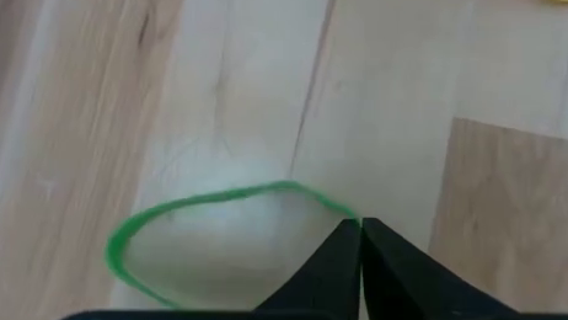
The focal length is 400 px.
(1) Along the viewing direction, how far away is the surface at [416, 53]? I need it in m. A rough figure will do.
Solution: I'd estimate 0.12 m.
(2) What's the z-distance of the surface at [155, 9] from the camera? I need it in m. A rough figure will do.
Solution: That's 0.13 m.
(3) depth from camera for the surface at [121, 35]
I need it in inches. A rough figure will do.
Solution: Its depth is about 5 in.
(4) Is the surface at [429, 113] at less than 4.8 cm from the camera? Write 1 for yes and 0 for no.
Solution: 0
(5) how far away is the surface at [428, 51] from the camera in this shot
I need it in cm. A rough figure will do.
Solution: Depth: 11 cm.
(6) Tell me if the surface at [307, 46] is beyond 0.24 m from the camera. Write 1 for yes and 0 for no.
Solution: 0
